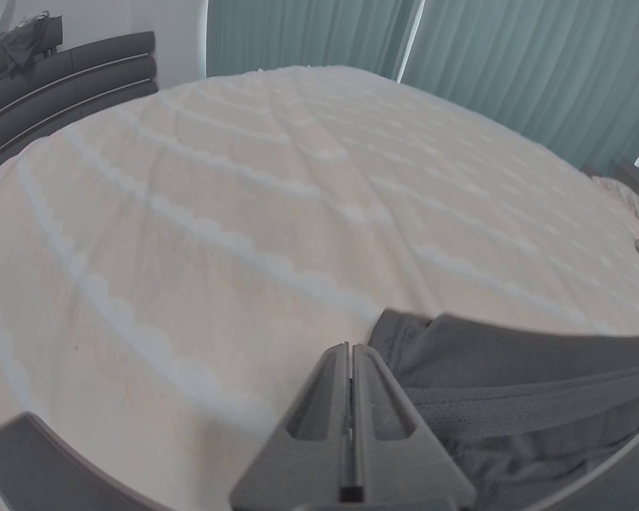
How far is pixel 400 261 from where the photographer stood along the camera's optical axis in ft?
0.51

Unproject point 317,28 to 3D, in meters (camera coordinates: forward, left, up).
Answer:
(1.052, 0.058, 1.394)

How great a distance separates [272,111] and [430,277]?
1.050ft

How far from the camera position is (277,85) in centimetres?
41.9

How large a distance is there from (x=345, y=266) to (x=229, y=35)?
208.7cm

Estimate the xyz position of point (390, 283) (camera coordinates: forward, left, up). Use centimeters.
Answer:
(14.3, -4.5, -1.8)

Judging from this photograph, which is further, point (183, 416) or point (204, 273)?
point (204, 273)

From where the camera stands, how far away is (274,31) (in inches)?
44.95

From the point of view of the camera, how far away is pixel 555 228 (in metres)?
0.23

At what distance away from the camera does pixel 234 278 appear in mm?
133

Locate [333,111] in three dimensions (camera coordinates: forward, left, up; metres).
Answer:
(0.355, -0.020, 0.247)

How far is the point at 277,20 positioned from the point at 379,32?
69.9 cm

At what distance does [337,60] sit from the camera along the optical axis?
1.16m

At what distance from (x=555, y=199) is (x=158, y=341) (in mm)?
598

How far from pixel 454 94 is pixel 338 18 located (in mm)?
845

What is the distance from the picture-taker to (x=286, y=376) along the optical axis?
0.10 metres

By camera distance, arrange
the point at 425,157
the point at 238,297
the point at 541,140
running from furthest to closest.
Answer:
the point at 541,140
the point at 425,157
the point at 238,297

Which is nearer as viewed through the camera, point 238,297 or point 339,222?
point 238,297

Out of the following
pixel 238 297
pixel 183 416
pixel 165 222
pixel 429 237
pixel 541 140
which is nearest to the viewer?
pixel 183 416

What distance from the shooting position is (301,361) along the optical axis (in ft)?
0.36

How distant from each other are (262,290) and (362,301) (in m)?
0.06

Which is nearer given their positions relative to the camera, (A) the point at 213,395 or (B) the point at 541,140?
(A) the point at 213,395

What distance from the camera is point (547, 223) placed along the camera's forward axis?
0.776 feet
